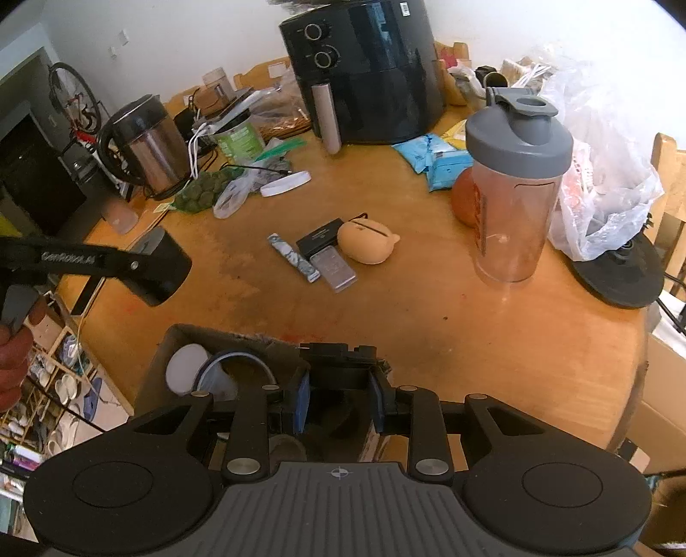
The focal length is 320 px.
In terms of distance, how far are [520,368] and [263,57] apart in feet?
3.823

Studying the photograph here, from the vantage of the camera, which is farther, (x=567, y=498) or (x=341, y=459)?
(x=341, y=459)

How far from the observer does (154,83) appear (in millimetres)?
1154

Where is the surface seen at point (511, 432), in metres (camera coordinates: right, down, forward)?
(0.046, 0.036, 0.071)

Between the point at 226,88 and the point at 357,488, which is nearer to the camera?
the point at 357,488

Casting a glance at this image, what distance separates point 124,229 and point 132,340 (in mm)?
398

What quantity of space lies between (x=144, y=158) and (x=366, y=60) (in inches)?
22.20

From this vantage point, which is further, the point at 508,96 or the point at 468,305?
the point at 468,305

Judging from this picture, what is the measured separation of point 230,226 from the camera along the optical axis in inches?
20.69

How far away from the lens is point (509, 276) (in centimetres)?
29.6

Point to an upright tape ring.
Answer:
(238, 364)

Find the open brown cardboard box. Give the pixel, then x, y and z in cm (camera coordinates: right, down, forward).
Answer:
[171, 342], at (-17.7, 4.7, 30.7)

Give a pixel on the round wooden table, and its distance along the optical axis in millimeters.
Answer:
[428,309], 329 millimeters

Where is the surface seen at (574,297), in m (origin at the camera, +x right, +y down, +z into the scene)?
(0.256, -0.001, 0.283)

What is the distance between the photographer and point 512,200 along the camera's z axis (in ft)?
0.728

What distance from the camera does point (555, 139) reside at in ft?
0.564

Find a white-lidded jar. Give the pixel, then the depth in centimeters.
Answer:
[185,374], 27.7 centimeters

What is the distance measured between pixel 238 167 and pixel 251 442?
0.624 meters

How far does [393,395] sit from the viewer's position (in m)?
0.103

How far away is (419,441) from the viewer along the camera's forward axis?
6.6 centimetres

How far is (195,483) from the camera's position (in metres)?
0.049
